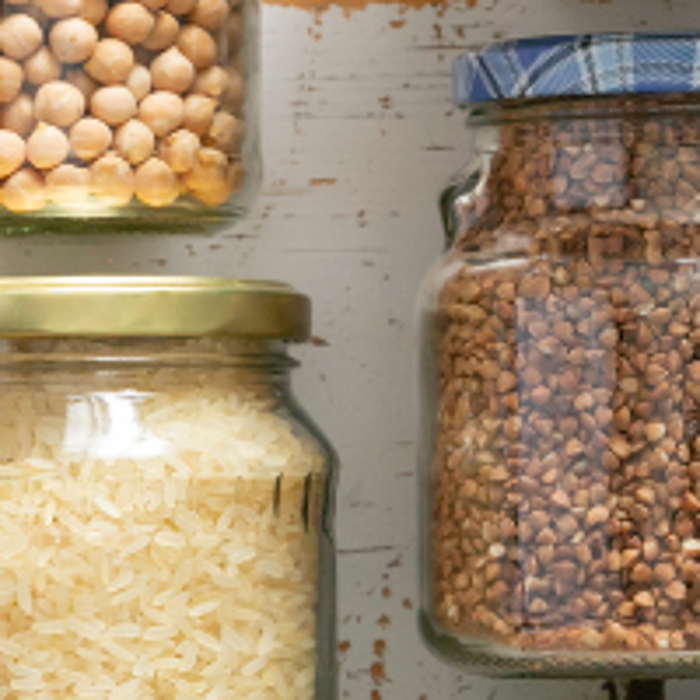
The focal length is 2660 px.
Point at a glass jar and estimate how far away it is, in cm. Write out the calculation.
Pixel: (691, 369)
Edge pixels: (691, 40), (698, 670)
Span in the image = sqrt((698 - 691)**2 + (670 - 40)**2) = 630 px
True span ~ 11.4 cm
Distance = focal length * true span / span in the image = 2660 * 11.4 / 630 = 48.1 cm
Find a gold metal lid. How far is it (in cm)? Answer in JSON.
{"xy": [75, 309], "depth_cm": 47.9}
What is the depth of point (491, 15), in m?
0.553
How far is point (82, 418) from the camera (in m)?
0.488
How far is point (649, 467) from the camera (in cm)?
47.8
